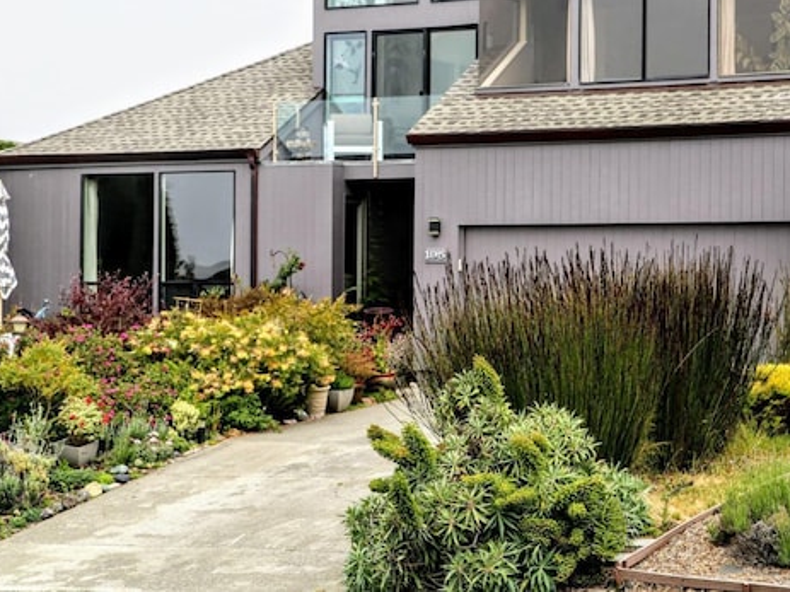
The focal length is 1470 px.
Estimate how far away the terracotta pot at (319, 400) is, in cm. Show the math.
Opposite edges: (319, 385), (314, 419)
Actual size ≈ 35.6 cm
Apparent size = √((319 − 314)² + (419 − 385)²) = 34 px
Distance = focal length × actual size ÷ apparent size = 1470 × 35.6 ÷ 34 = 1539.2 cm
